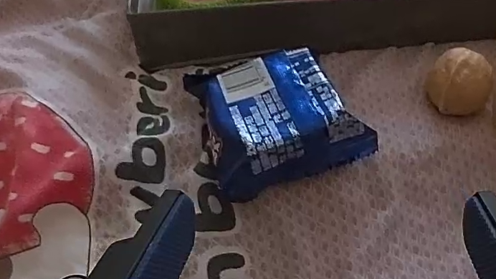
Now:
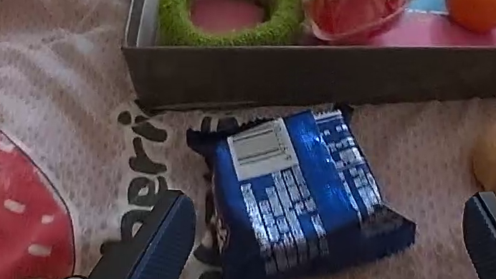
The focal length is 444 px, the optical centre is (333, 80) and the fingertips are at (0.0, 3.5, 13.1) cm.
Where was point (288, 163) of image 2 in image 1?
[266, 88]
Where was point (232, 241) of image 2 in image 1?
[224, 150]
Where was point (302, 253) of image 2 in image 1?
[281, 153]
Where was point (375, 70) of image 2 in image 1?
[337, 22]
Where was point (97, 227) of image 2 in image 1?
[113, 152]
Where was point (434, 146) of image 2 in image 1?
[392, 79]
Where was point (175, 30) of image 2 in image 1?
[169, 1]
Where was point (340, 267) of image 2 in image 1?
[316, 172]
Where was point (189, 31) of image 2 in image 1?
[181, 1]
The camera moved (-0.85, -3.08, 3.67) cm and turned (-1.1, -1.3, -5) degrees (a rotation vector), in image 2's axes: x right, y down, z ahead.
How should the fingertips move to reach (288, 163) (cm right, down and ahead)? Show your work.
Same point in image 1: (266, 88)
Lens distortion: small
Without the rotation = (266, 88) rotated by (1.1, 1.3, 5) degrees = (276, 74)
Shift in y = 74 - 163 = -89 px
Pixels from centre = 74 - 80 = -6 px
Depth = (focal length · move down - pixels from centre · move ahead) / shift = (444 · (-3.08) - (-6) · 3.67) / (-89) = (-1367.52 - (-22.02)) / (-89) = -1345.5 / (-89) = 15.1 cm
Right of the camera = (x - centre x) · depth / focal length = (288 - 333) · 15.1 / 444 = -1.5 cm
Down from the camera = (y - centre y) · depth / focal length = (163 - 80) · 15.1 / 444 = 2.8 cm
Offset = (right, down, depth) - fingertips = (-1.5, 2.8, 15.1) - (0.0, 3.5, 13.1) = (-1.5, -0.7, 2.0) cm
If I closed now, would that point be between the fingertips? no
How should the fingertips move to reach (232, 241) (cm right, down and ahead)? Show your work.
Same point in image 1: (224, 150)
Lens distortion: too large to triangulate
Depth by eye ≈ 13.2 cm
Right of the camera ≈ -3.2 cm
Down from the camera ≈ 5.1 cm
Offset = (right, down, depth) - fingertips = (-3.2, 5.1, 13.2) - (0.0, 3.5, 13.1) = (-3.2, 1.6, 0.1) cm
If I closed now, would that point be between the fingertips? maybe
